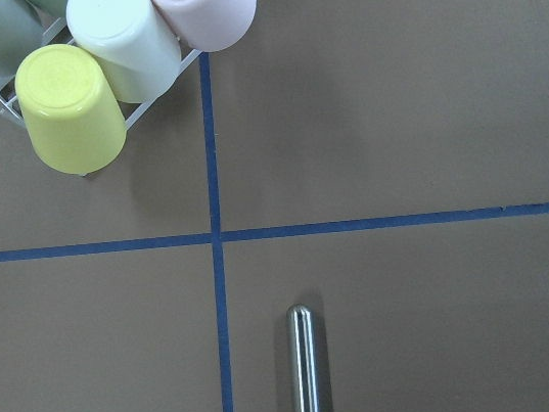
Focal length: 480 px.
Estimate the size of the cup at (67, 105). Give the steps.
Physical span ~ 9.7 cm
Edge pixels: (43, 47), (94, 170)
Span in pixels = sqrt((94 - 43)**2 + (170 - 47)**2) = 133 px
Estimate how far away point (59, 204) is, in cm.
46.7
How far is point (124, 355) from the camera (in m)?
0.445
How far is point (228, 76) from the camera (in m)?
0.471
